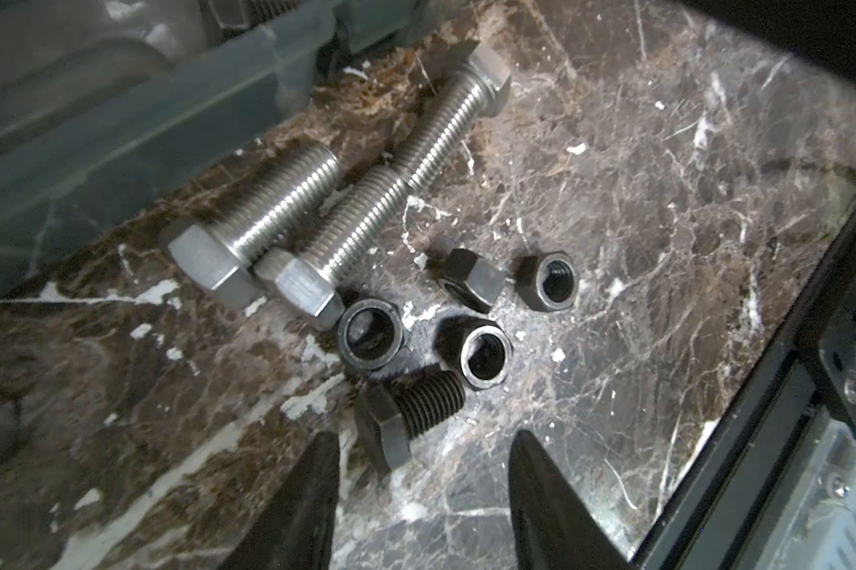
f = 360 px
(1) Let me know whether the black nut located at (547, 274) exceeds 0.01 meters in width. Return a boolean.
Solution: true
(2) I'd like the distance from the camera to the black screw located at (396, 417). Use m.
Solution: 0.103 meters
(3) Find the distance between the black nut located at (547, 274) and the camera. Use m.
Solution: 0.142 meters
